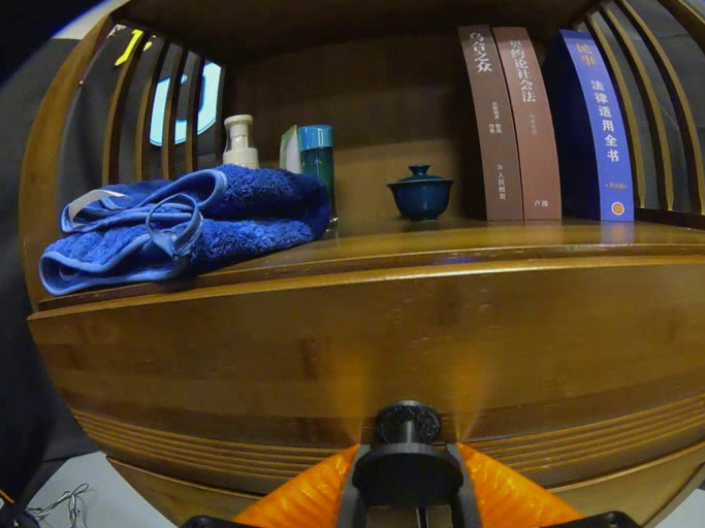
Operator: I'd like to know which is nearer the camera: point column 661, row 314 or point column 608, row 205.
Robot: point column 661, row 314
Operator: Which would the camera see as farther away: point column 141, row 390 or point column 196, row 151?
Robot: point column 196, row 151
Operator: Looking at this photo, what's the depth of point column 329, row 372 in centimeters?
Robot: 11.7
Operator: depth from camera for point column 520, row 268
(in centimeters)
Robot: 10.0
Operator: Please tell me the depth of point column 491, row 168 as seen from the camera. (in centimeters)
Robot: 27.7
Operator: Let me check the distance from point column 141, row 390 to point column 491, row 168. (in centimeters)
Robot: 32.0
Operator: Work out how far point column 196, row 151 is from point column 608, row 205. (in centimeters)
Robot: 47.0
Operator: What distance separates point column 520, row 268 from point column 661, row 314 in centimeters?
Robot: 6.7
